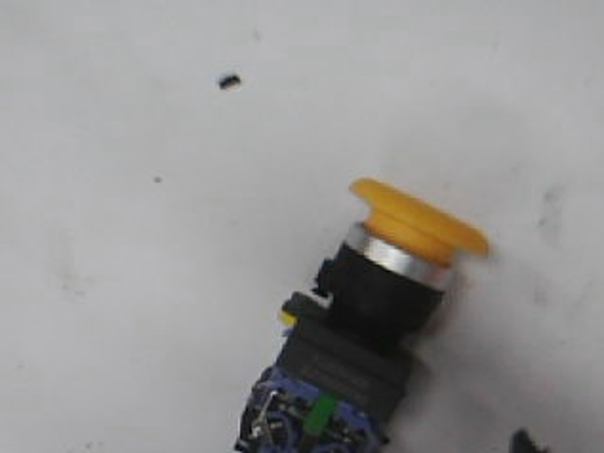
<question>Depth of the surface at (162, 273) from the viewer? A rough figure will do. Tell me briefly.</question>
<answer>It's about 26 cm away.</answer>
<question>I need the actual distance from the surface at (591, 14) to the surface at (31, 294), not the on-screen one. A rough figure will do. Tell me briefly.</question>
<answer>It comes to 17 cm.</answer>
<question>Estimate the distance from the camera to the surface at (31, 294). A rough figure will do. Tell me briefly.</question>
<answer>Maybe 26 cm.</answer>
<question>Camera distance of the surface at (90, 183)? A rough figure will do. Tell me briefly.</question>
<answer>Close to 26 cm.</answer>
